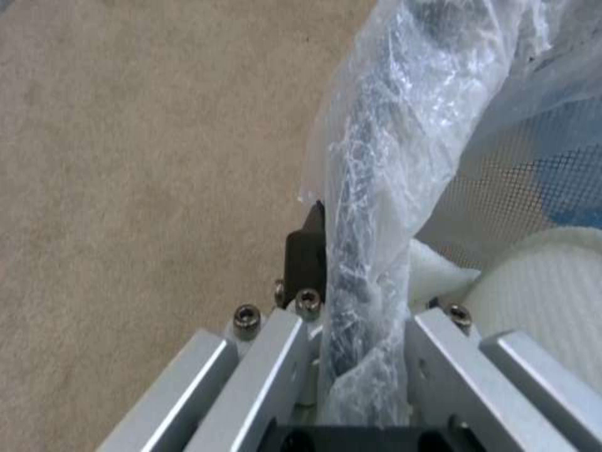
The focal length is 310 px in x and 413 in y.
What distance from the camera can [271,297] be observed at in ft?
1.474

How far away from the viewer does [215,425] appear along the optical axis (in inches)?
2.48

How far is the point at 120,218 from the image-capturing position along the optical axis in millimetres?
468

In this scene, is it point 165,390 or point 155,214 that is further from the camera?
point 155,214

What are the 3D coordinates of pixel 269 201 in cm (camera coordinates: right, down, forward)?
(-5.5, -3.4, 51.6)

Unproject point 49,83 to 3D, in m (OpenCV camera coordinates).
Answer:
(-0.470, -0.200, 0.560)

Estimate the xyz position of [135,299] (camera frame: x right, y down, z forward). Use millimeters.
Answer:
(-232, 75, 424)

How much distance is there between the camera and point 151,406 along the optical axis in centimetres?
6.7

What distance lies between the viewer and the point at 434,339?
3.19 inches

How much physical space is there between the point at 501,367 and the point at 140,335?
0.432 metres

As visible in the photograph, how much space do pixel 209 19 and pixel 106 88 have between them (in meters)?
0.248

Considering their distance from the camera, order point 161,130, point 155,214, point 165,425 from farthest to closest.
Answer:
point 161,130
point 155,214
point 165,425

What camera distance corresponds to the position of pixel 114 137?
1.735 ft

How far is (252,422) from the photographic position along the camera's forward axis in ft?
0.210

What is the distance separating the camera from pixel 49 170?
0.489m

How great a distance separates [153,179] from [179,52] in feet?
0.808

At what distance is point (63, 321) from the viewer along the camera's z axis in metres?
0.399

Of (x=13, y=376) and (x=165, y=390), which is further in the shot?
(x=13, y=376)

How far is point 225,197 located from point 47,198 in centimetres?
27.2

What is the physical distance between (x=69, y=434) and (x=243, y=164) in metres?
0.365

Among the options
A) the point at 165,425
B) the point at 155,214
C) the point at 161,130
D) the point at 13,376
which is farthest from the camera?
the point at 161,130

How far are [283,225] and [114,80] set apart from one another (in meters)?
0.398

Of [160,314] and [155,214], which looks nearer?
[160,314]
